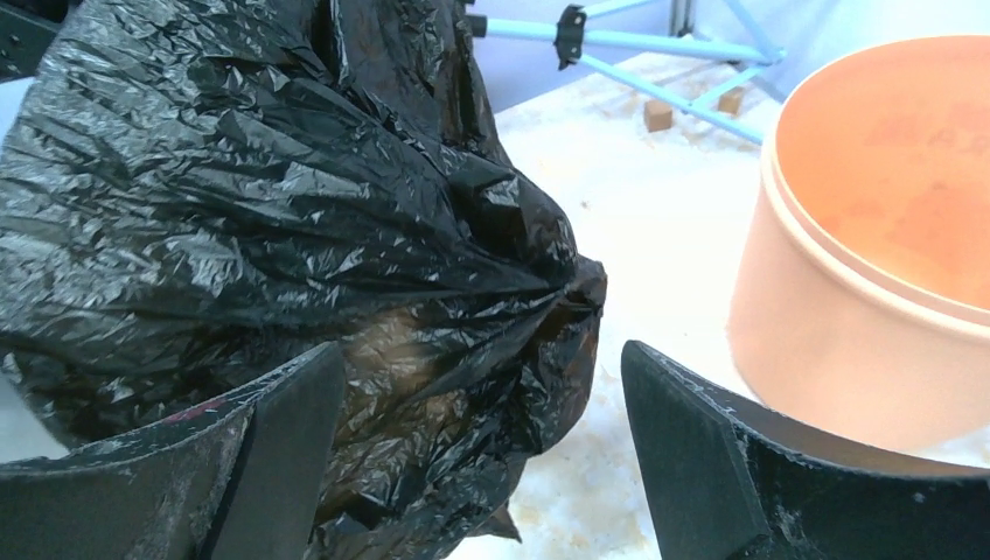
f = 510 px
Where in the image can you see the bag?

[257, 198]

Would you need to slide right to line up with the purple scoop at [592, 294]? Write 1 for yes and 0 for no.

Not in view

